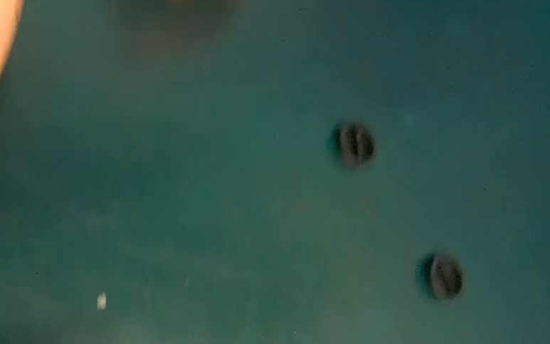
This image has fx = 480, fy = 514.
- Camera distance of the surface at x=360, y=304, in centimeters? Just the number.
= 38.3
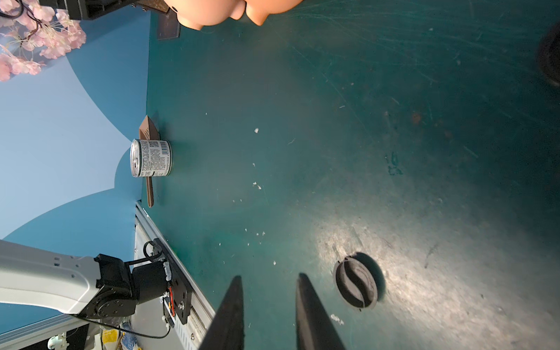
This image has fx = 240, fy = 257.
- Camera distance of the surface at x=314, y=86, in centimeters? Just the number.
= 21.6
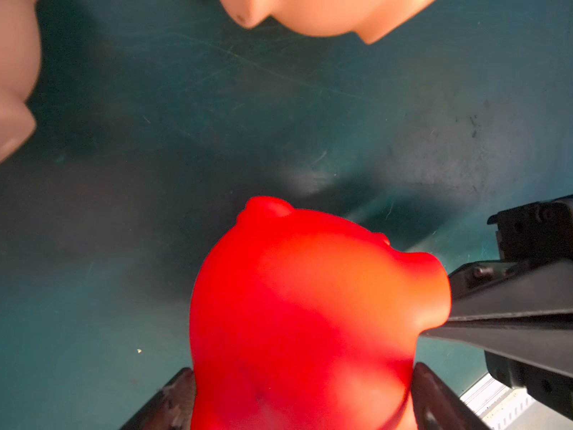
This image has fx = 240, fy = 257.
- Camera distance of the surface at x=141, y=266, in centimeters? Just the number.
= 14.2
